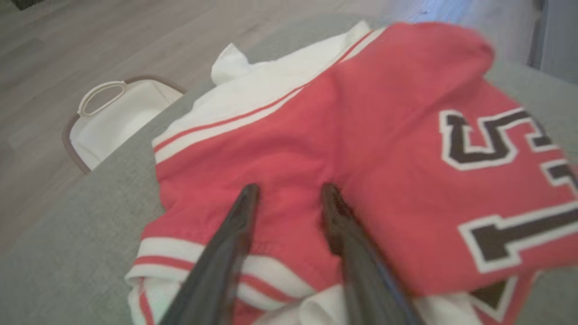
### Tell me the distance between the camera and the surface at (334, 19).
about 22.9 cm

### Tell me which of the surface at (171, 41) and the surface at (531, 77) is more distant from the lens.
the surface at (171, 41)

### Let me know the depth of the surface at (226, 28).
about 85.8 cm

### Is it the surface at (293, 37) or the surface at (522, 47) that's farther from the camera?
the surface at (522, 47)

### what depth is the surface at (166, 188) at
about 12.3 cm

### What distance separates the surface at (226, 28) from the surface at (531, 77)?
about 95.6 cm

